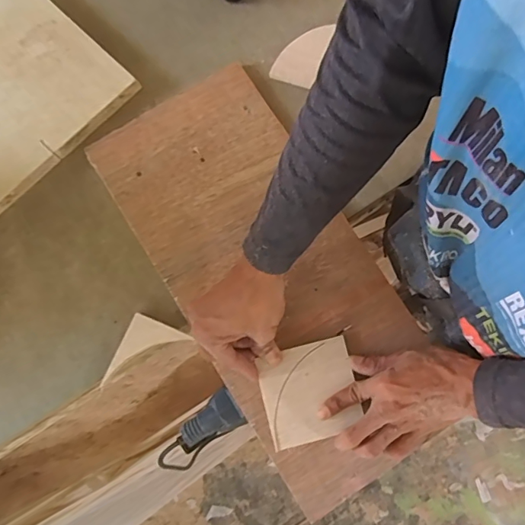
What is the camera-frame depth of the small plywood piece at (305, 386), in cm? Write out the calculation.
Edge pixels: (297, 346), (322, 441)
Physical span across the line of sight ≈ 10.5 cm
Apparent span = √((322 - 297)² + (441 - 346)²) = 98 px
Focal length ≈ 460 px
Distance from the camera = focal length × physical span / apparent span = 460 × 10.5 / 98 = 49.3 cm
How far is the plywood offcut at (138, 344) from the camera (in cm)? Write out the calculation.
Edge pixels: (100, 384), (191, 338)
Physical span across the line of sight ≈ 11.3 cm
Apparent span = √((191 - 100)² + (384 - 338)²) = 102 px
Distance from the camera = focal length × physical span / apparent span = 460 × 11.3 / 102 = 51.0 cm
